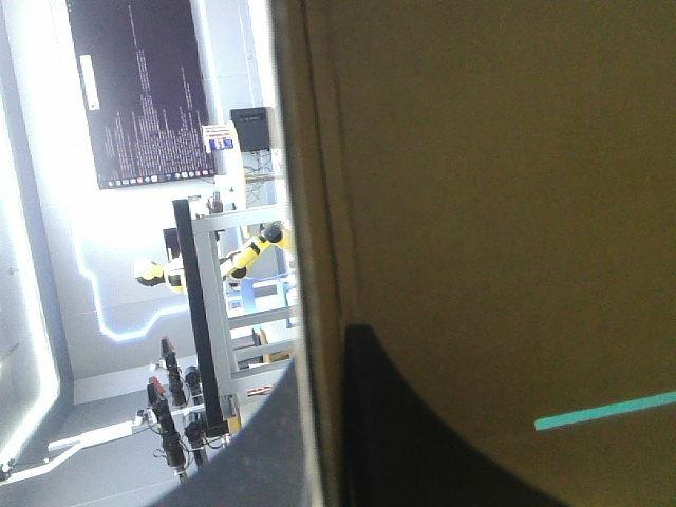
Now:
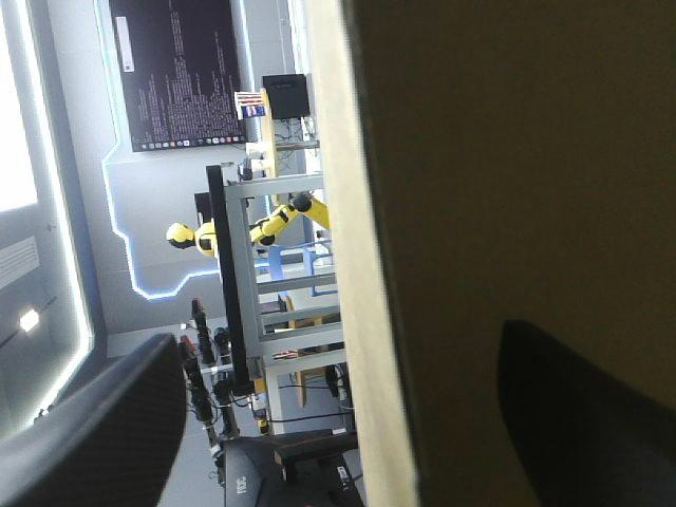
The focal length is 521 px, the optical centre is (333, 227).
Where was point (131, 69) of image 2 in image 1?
[96, 107]
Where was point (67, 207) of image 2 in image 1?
[30, 248]
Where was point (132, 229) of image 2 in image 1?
[99, 269]
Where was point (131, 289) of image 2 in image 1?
[98, 332]
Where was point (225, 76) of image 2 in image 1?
[192, 111]
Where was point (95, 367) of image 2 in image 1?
[61, 415]
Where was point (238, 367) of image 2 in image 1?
[210, 406]
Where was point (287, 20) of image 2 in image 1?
[253, 54]
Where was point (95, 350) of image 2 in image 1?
[61, 397]
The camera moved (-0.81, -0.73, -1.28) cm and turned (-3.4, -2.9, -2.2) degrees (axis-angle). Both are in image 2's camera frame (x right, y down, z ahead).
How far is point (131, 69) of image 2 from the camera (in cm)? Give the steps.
In image 1: (96, 107)
Lens distortion: small
Without the rotation = (96, 107) rotated by (3.4, 2.9, 2.2) degrees = (129, 68)
Disparity in x = 129 - 131 = -2 px, too small to triangulate
Depth ≈ 426.2 cm
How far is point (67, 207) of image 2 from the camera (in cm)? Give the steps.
In image 1: (30, 248)
Lens distortion: small
Without the rotation = (30, 248) rotated by (3.4, 2.9, 2.2) degrees = (64, 206)
Disparity in x = 64 - 67 = -3 px, too small to triangulate
Depth ≈ 420.5 cm
